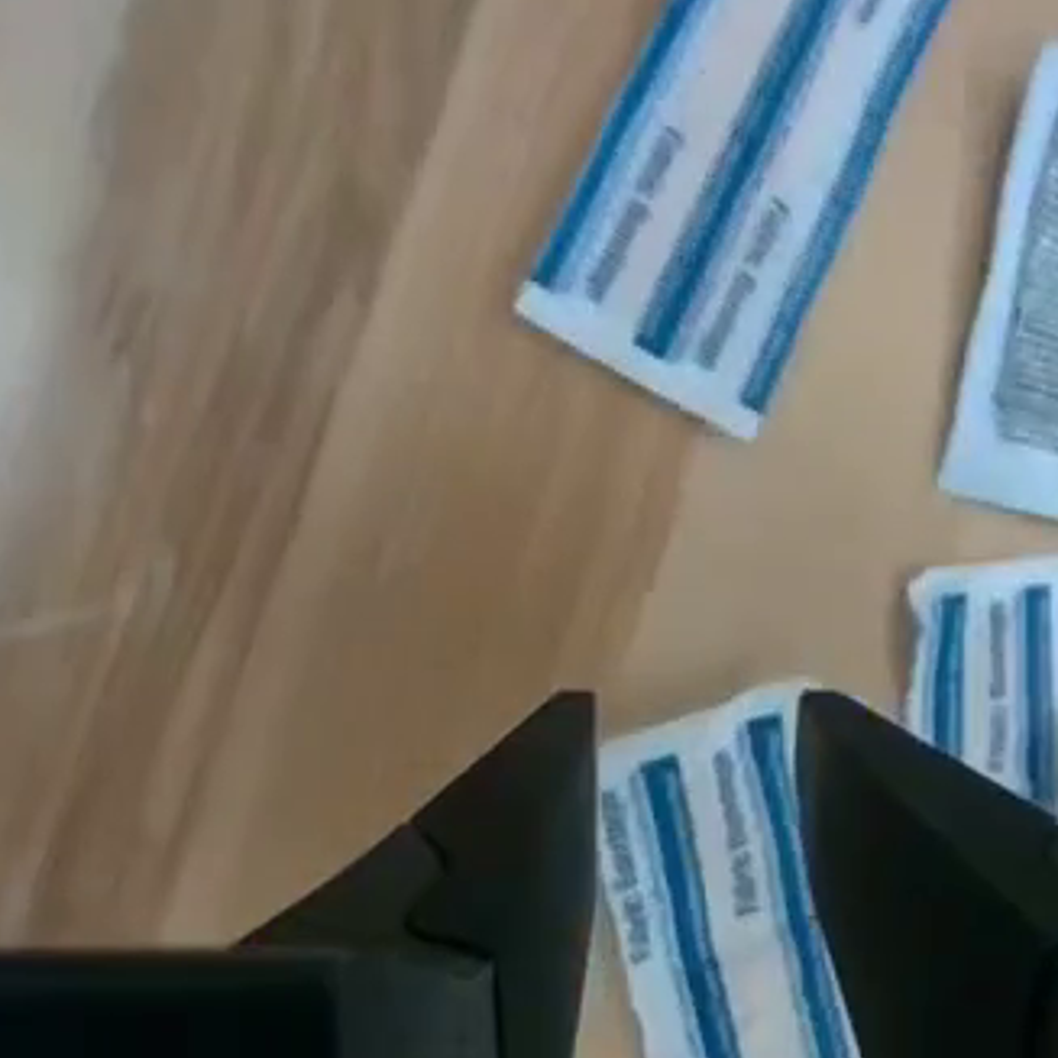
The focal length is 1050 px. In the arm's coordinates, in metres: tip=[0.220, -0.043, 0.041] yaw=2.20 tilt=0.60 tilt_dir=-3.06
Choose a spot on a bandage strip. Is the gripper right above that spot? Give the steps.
Bandage strip: pixel (706, 910)
Where the gripper would land: (620, 743)
Error right in the image ≈ 0.014 m
Error up in the image ≈ -0.023 m
Image right, in the arm's axes = (cos(yaw), sin(yaw)) = (cos(2.20), sin(2.20)) = (-0.589, 0.808)
Image up, in the arm's axes = (-sin(yaw), cos(yaw)) = (-0.808, -0.589)
Move = error right · image right + error up · image up = 0.014 · (-0.589, 0.808) + (-0.023) · (-0.808, -0.589) = (0.010, 0.025) m
Target = tip + move = (0.220, -0.043) + (0.010, 0.025) = (0.230, -0.018) m
Length of the move = √(0.010² + 0.025²) = 0.027 m
Lined up (within 0.02 m)? 0.027 ≥ 0.02, so no
